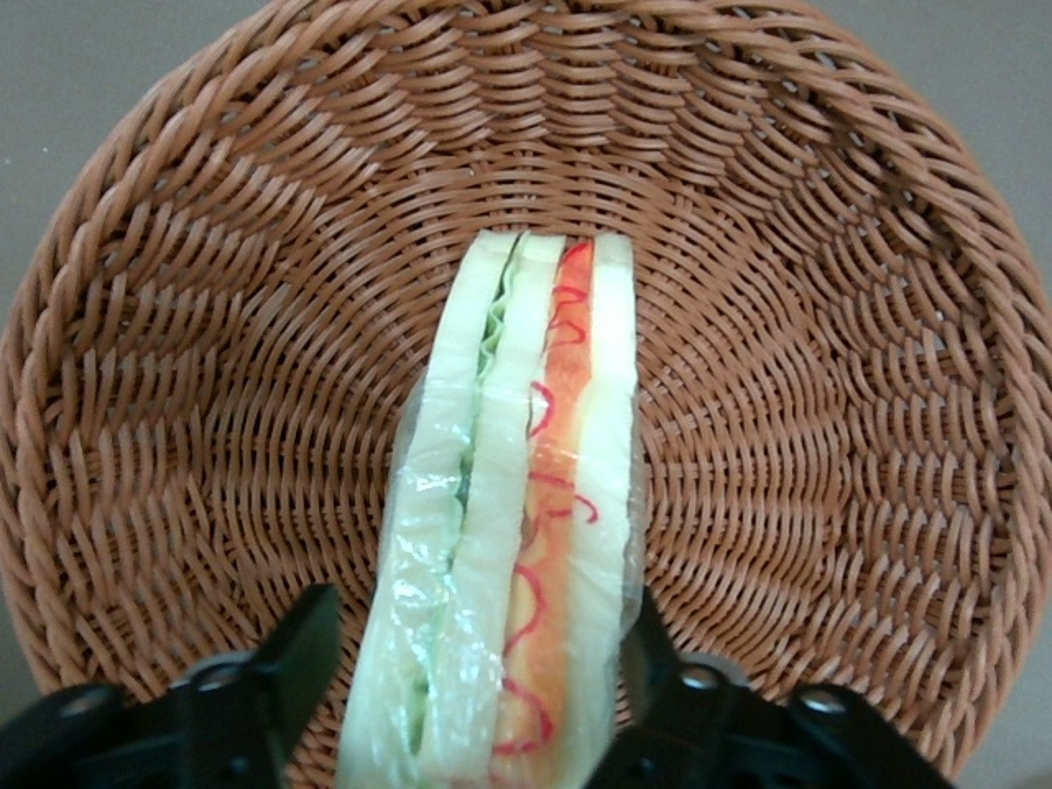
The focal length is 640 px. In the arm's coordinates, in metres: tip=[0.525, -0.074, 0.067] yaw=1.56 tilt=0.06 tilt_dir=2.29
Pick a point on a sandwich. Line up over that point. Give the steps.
Sandwich: at (526, 493)
Where the gripper would land: (483, 607)
Gap right in the image ≈ 0.011 m
Gap up in the image ≈ 0.036 m
Image right, in the arm's axes = (cos(yaw), sin(yaw)) = (cos(1.56), sin(1.56)) = (0.011, 1.000)
Image up, in the arm's axes = (-sin(yaw), cos(yaw)) = (-1.000, 0.011)
Move = gap right × image right + gap up × image up = 0.011 × (0.011, 1.000) + 0.036 × (-1.000, 0.011) = (-0.036, 0.011) m
New position = tip + move = (0.525, -0.074) + (-0.036, 0.011) = (0.489, -0.063) m
Length of the move = √((-0.036)² + 0.011²) = 0.038 m
Lined up to begin with (within 0.02 m)? 0.038 ≥ 0.02, so no
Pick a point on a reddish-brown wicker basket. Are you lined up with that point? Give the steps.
Reddish-brown wicker basket: at (821, 329)
Where the gripper would land: (483, 607)
Gap right in the image ≈ 0.112 m
Gap up in the image ≈ 0.069 m
Image right, in the arm's axes = (cos(yaw), sin(yaw)) = (cos(1.56), sin(1.56)) = (0.011, 1.000)
Image up, in the arm's axes = (-sin(yaw), cos(yaw)) = (-1.000, 0.011)
Move = gap right × image right + gap up × image up = 0.112 × (0.011, 1.000) + 0.069 × (-1.000, 0.011) = (-0.068, 0.113) m
New position = tip + move = (0.525, -0.074) + (-0.068, 0.113) = (0.457, 0.039) m
Length of the move = √((-0.068)² + 0.113²) = 0.132 m
Lined up (within 0.02 m)? 0.132 ≥ 0.02, so no
